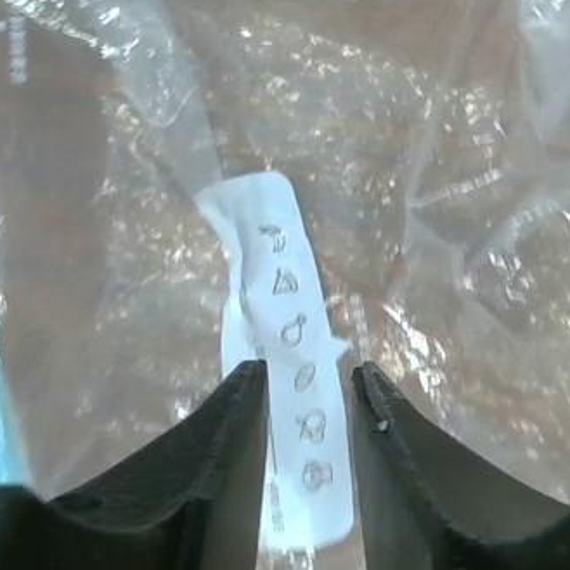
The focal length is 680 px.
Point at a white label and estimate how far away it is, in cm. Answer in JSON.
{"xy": [274, 312], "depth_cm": 22.7}
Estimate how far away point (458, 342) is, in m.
0.23
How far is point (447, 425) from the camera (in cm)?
23.3
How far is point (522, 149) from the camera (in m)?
0.21
